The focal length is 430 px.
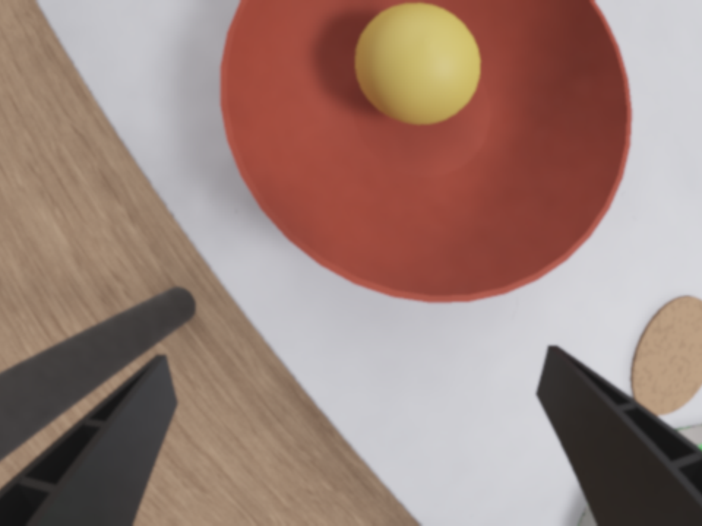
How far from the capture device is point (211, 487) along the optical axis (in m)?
1.017

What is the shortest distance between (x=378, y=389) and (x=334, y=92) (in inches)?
6.39

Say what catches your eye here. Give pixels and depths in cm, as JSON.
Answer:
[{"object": "coaster", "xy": [674, 354], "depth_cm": 22.8}, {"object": "ball", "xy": [417, 63], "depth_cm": 15.3}, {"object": "bowl", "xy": [440, 180], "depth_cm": 21.4}]

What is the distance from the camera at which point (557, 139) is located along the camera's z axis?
0.193m

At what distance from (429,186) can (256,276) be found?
0.337 ft

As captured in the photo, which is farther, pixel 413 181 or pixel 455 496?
pixel 455 496

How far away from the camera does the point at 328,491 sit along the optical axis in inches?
39.97

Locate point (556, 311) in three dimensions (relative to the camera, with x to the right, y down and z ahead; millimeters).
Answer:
(120, 28, 228)

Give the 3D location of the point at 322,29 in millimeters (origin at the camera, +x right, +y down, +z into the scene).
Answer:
(-12, -116, 191)

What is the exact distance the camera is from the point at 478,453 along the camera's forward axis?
240 millimetres

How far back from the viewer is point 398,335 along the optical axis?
229 mm

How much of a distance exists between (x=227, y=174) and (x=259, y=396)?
859mm

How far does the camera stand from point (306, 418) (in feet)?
3.231

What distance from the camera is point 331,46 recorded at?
19.8 cm

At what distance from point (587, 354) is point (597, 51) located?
6.74 inches

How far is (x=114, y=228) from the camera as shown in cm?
92.2
